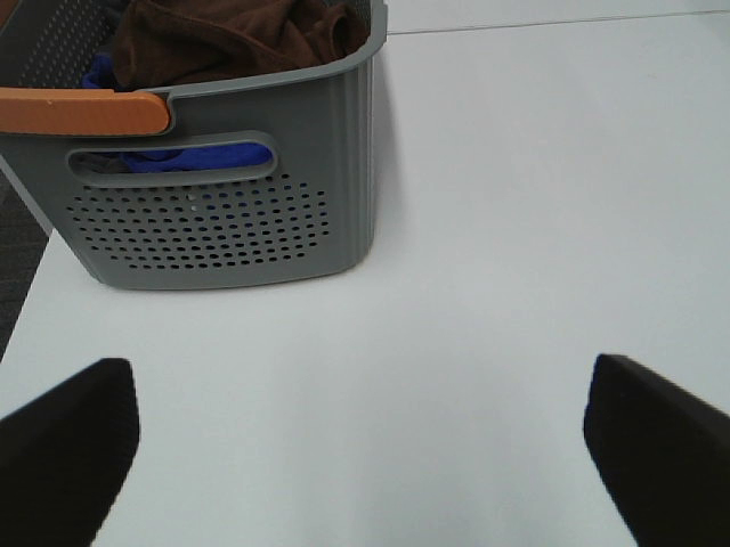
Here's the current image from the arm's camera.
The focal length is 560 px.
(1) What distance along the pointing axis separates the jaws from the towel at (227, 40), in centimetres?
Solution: 36.1 centimetres.
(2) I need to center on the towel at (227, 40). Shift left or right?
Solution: Left!
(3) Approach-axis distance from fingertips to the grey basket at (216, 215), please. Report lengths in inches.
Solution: About 10.0 inches along the axis.
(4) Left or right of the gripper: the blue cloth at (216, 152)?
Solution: Left for the blue cloth at (216, 152).
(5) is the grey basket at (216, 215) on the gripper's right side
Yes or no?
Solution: no
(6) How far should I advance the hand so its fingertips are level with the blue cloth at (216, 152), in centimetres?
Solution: Estimated 23.1 centimetres.
